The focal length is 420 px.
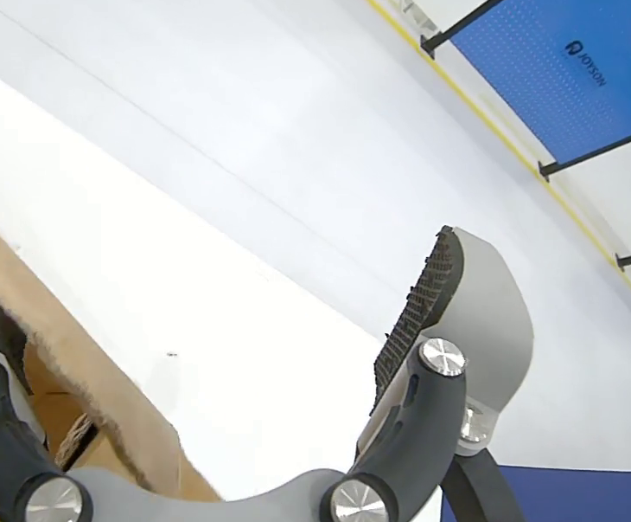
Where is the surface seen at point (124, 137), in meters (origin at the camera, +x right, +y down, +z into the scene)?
(-0.537, -0.332, 1.040)

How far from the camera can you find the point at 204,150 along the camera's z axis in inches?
48.04

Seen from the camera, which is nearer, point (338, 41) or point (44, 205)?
point (44, 205)

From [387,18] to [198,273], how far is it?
252.2 cm

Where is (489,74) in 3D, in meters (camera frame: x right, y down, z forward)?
(1.118, -1.211, 2.873)

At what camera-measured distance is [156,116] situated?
112.9 cm

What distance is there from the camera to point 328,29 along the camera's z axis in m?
1.934

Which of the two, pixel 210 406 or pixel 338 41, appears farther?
pixel 338 41

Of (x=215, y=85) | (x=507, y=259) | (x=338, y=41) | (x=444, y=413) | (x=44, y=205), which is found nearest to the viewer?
(x=444, y=413)

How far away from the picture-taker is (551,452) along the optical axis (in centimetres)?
224.0

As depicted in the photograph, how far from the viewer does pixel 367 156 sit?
1.835 m

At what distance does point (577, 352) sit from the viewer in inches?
111.92

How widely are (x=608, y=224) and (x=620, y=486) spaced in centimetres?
383.0

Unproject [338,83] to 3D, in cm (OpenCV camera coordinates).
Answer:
(7.8, -77.9, 184.5)

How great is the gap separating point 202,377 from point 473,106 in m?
2.945

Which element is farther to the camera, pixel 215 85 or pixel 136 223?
pixel 215 85

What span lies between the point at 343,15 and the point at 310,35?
0.391m

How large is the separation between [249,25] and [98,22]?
25.15 inches

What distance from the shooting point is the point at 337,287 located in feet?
4.833

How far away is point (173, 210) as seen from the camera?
41.5cm

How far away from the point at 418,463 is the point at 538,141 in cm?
370.0

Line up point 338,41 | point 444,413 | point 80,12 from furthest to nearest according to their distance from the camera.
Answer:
point 338,41, point 80,12, point 444,413

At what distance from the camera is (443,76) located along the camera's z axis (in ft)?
8.892
